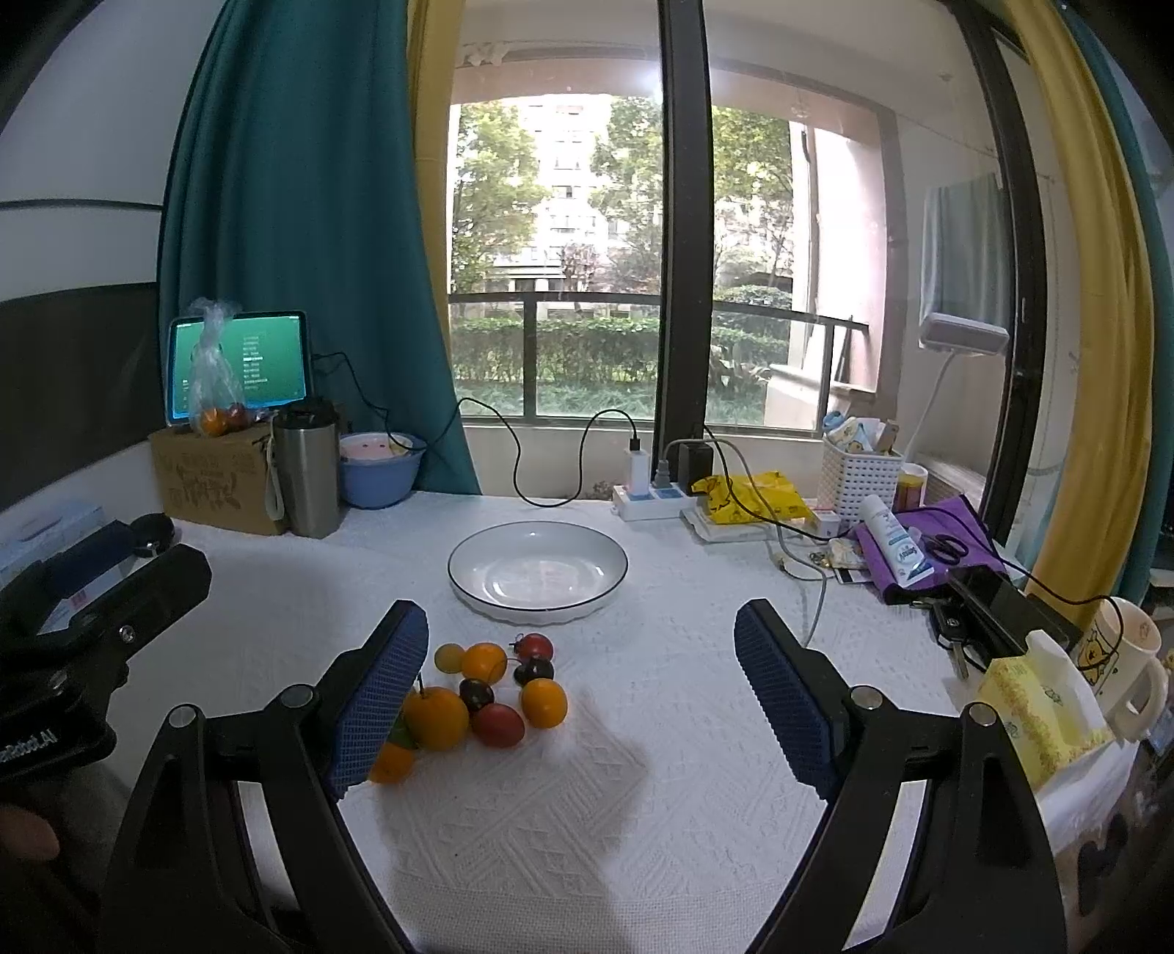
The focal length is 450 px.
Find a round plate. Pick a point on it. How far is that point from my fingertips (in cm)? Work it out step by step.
Where the fingertips would meet: pixel (583, 603), depth ≈ 12.9 cm
Round plate: pixel (532, 571), depth ≈ 46.5 cm
Ahead = object depth − fingertip depth = 46.5 − 12.9 = 33.6 cm
Right of the fingertips ≈ -5.1 cm
Down from the fingertips ≈ 6.0 cm
Distance = √(ahead² + right² + down²) = √(33.6² + (-5.1)² + 6.0²) = 34.5 cm
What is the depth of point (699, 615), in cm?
39.7
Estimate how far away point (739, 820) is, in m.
0.197
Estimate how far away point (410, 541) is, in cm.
51.9
